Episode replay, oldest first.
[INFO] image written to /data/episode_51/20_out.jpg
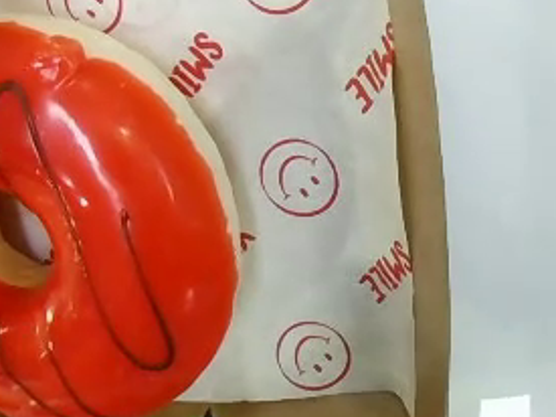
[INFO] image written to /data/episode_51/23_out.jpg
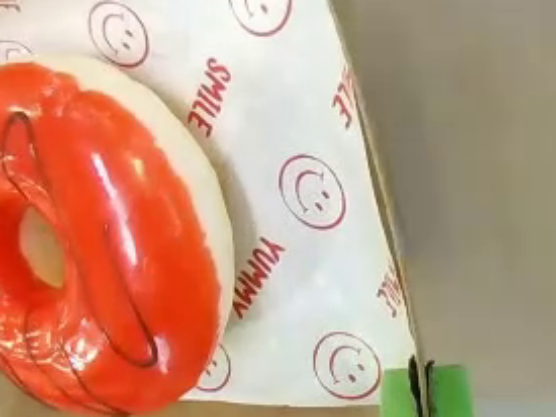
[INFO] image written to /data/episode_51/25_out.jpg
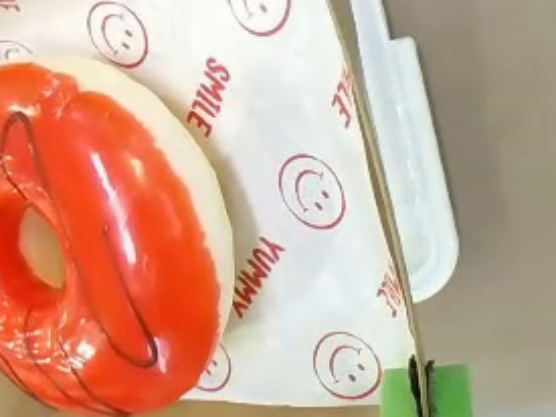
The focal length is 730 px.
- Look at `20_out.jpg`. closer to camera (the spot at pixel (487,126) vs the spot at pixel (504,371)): spot at pixel (487,126)
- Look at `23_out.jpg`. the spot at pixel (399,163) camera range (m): 0.483
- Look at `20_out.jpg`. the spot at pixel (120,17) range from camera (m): 0.146
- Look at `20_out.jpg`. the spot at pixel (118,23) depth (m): 0.147
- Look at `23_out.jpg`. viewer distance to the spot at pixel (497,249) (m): 0.486
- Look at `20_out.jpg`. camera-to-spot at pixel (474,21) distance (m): 0.137
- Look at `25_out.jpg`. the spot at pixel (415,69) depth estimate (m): 0.440
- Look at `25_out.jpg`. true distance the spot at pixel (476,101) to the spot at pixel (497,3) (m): 0.067
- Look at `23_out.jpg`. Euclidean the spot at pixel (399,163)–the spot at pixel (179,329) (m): 0.338
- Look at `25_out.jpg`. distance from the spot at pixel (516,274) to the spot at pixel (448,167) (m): 0.093
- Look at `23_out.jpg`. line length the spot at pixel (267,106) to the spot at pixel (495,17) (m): 0.304
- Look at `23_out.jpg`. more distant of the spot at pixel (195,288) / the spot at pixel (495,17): spot at pixel (495,17)
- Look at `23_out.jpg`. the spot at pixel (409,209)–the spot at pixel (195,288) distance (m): 0.346
